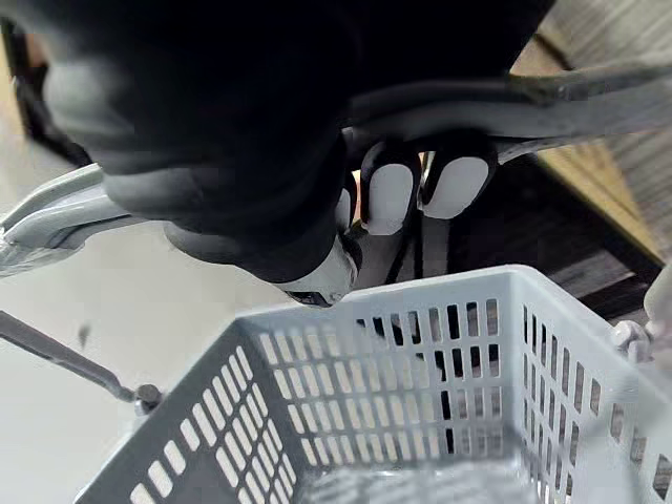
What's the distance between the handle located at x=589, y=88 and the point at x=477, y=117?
Looks like 3.1 centimetres.
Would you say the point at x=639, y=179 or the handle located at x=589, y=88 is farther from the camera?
The point at x=639, y=179 is the farther one.
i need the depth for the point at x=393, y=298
It's about 30.1 centimetres away.
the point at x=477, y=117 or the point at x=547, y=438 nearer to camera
The point at x=477, y=117 sits closer.
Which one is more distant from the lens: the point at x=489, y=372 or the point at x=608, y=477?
Farther: the point at x=489, y=372
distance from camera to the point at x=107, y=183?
That's 6.1 centimetres.
